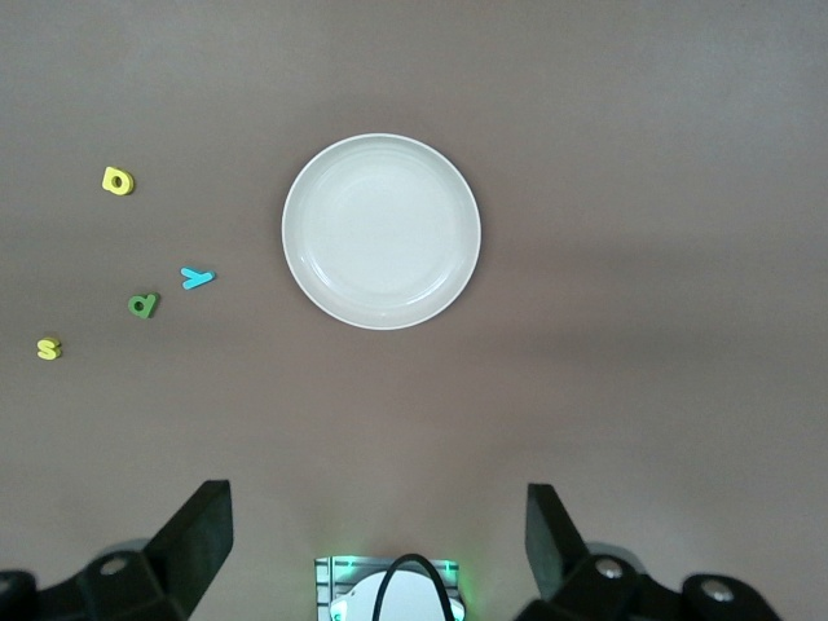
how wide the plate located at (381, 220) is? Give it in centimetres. 19.6 centimetres, roughly.
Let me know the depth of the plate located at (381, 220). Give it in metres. About 0.513 metres from the camera.
